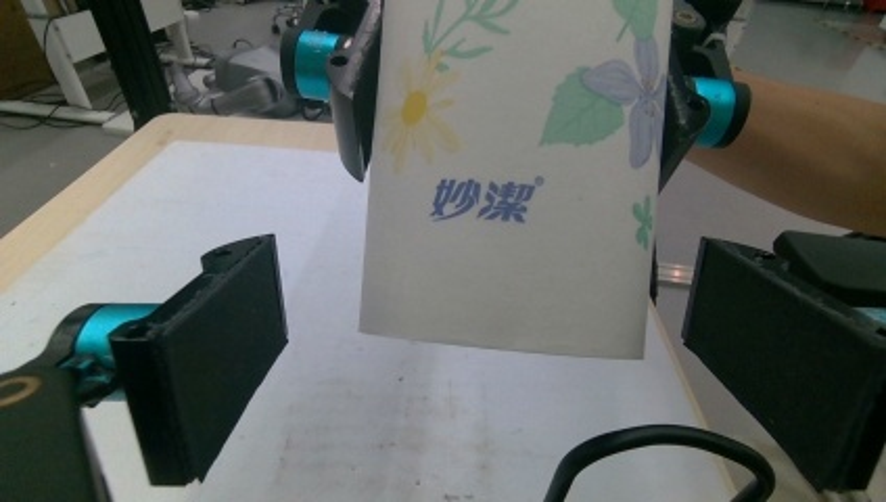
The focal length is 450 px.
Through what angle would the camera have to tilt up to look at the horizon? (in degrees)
39°
